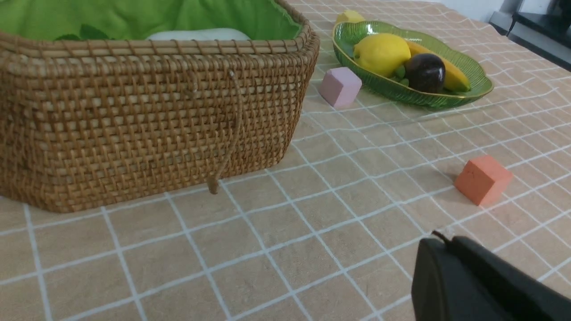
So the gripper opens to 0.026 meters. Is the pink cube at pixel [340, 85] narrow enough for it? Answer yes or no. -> no
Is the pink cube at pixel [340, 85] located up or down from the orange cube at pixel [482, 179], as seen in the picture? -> up
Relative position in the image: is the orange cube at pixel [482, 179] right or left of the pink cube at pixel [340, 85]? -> right
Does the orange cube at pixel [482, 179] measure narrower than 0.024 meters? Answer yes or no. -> no
